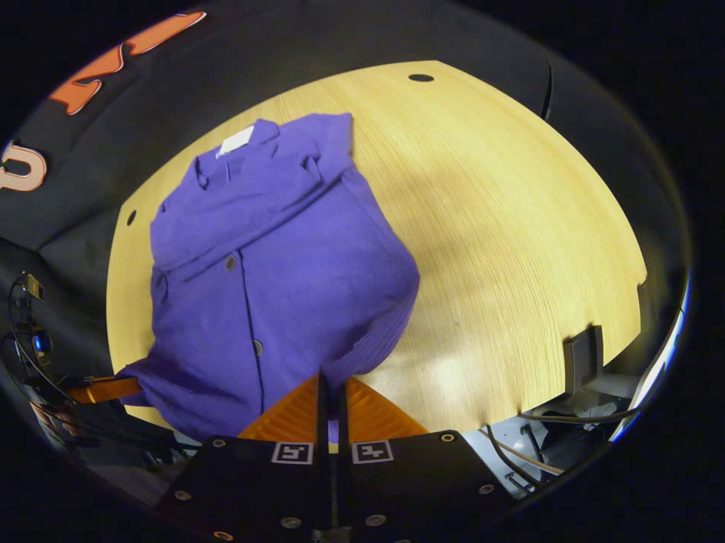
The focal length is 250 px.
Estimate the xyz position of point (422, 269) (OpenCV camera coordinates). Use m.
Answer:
(0.060, -0.002, 0.237)

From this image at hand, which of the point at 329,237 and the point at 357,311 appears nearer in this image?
the point at 357,311

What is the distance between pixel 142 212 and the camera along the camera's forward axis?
420 millimetres

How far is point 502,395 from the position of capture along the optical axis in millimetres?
185

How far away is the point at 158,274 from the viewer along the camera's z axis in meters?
0.294

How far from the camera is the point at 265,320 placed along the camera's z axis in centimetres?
24.8

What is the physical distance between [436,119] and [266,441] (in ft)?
1.415

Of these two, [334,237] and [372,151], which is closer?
[334,237]

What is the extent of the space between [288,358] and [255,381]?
0.055 meters

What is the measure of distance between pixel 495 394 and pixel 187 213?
491 millimetres

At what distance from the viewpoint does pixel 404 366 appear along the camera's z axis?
21.4cm

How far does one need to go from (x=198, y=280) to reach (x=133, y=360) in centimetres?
31.3

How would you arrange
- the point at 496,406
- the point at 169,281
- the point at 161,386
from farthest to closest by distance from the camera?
the point at 169,281
the point at 161,386
the point at 496,406

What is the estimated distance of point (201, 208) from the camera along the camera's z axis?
0.968 feet

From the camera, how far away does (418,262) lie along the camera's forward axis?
24.0 centimetres

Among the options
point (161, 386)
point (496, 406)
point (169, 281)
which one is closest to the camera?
point (496, 406)

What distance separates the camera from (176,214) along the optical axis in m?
0.320

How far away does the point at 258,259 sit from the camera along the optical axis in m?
0.270

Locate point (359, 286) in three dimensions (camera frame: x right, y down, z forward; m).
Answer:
(-0.003, 0.017, 0.240)

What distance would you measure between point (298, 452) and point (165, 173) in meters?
0.733

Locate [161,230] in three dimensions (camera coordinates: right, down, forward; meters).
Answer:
(-0.354, -0.090, 0.316)

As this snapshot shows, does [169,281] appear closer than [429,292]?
No

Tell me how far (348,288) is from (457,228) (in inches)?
5.34
